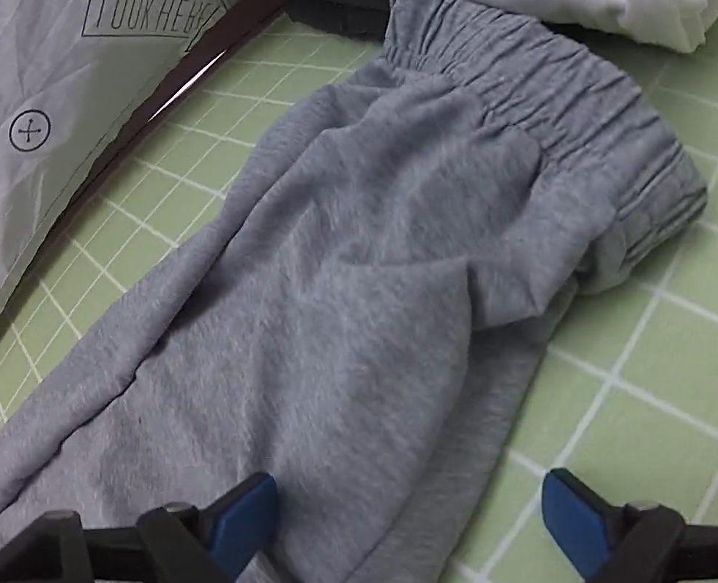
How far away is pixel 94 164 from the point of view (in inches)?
14.32

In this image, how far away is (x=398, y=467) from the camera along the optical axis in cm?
13.5

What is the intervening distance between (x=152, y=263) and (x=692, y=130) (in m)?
0.288

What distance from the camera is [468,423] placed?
153 mm

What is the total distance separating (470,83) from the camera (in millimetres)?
173

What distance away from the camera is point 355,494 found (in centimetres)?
13.5

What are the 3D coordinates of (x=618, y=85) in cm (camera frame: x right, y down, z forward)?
(7.8, -6.6, 14.8)

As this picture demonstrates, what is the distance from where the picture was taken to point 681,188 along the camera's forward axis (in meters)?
0.142

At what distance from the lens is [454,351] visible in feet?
0.467

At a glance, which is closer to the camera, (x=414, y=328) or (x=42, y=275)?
(x=414, y=328)

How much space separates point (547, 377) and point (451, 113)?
93mm

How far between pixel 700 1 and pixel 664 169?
0.096m

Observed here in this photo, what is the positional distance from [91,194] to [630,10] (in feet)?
1.234

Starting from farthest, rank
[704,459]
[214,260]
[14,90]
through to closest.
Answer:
[14,90]
[214,260]
[704,459]

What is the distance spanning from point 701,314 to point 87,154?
377mm

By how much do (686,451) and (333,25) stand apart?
0.349 m

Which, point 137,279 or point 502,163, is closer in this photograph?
point 502,163

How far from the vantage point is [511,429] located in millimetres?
161

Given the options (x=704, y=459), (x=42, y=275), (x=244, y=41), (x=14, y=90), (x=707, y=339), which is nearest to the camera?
(x=704, y=459)

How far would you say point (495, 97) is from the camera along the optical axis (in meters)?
0.167

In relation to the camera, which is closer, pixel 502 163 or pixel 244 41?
pixel 502 163

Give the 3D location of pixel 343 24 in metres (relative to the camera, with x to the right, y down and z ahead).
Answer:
(-0.014, -0.185, 0.346)

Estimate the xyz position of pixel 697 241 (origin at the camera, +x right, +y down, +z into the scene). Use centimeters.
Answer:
(12.5, -2.2, 17.7)
